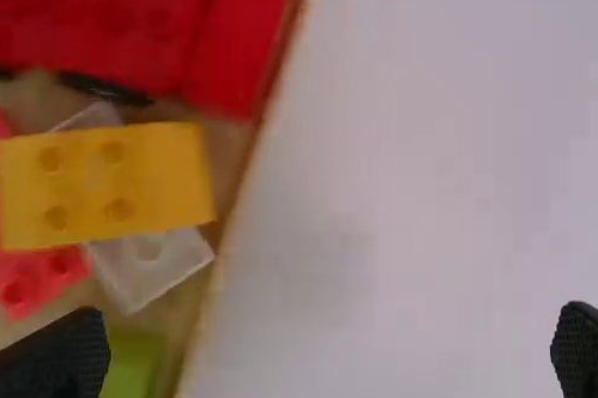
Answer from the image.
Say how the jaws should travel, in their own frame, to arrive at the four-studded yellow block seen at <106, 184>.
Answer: Left 6.4 cm, up 0.9 cm and forward 4.6 cm
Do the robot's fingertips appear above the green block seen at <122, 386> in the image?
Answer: Yes
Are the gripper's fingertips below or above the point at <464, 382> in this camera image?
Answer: Above
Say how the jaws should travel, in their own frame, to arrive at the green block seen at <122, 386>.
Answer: Left 6.1 cm, down 4.5 cm and forward 2.2 cm
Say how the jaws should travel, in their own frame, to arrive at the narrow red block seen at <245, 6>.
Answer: Left 2.7 cm, up 5.2 cm and forward 7.9 cm
